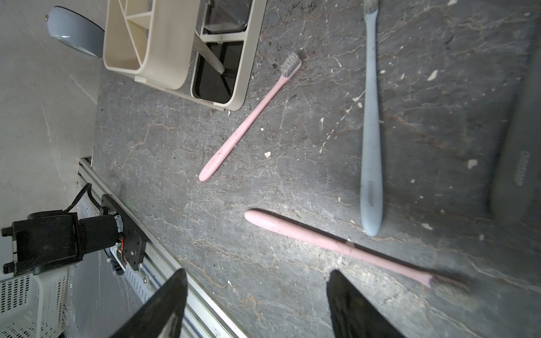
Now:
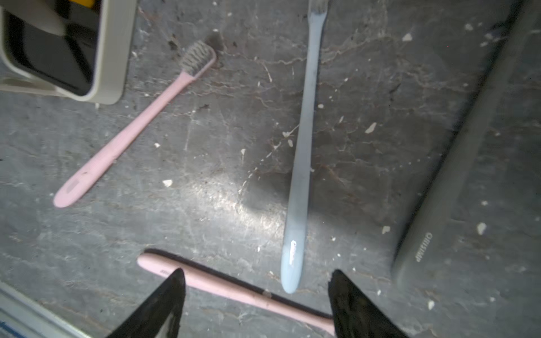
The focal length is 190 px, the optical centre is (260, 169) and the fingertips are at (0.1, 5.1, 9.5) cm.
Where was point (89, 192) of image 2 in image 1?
[217, 170]
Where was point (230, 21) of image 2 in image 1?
[310, 40]
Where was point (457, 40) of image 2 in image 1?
out of view
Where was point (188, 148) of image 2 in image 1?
[282, 126]
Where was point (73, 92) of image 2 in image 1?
[221, 103]
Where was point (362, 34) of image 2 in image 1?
[410, 14]
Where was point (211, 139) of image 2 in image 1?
[298, 116]
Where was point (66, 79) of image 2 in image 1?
[217, 99]
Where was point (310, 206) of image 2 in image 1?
[384, 153]
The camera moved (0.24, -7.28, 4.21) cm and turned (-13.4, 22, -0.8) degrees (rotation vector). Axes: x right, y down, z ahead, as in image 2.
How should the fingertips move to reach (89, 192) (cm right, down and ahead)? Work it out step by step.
Same point in image 1: (217, 170)
Lens distortion: small
Without the rotation = (217, 170) rotated by (13.4, -22, 0.8) degrees = (125, 119)
Parallax in y = 119 - 192 = -73 px
Pixels from centre = 119 - 169 = -50 px
Depth = (focal length * move down - pixels from centre * move ahead) / parallax = (190 * (-7.28) - (-50) * 4.21) / (-73) = (-1383.2 - (-210.5)) / (-73) = -1172.7 / (-73) = 16.1 cm
Right of the camera = (x - centre x) * depth / focal length = (89 - 260) * 16.1 / 190 = -14.5 cm
Down from the camera = (y - centre y) * depth / focal length = (192 - 169) * 16.1 / 190 = 1.9 cm
Offset = (right, down, depth) - fingertips = (-14.5, 1.9, 16.1) - (0.1, 5.1, 9.5) = (-14.6, -3.2, 6.6) cm
If I closed now, would that point be between the fingertips? no
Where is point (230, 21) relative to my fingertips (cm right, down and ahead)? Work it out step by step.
Same point in image 1: (310, 40)
Lens distortion: small, but non-square pixels can throw off triangulation
Depth by eye ~ 11.4 cm
Right of the camera ~ -1.8 cm
Down from the camera ~ -8.3 cm
Offset = (right, down, depth) - fingertips = (-1.8, -8.3, 11.4) - (0.1, 5.1, 9.5) = (-1.9, -13.4, 1.9) cm
If I closed now, would that point be between the fingertips? no
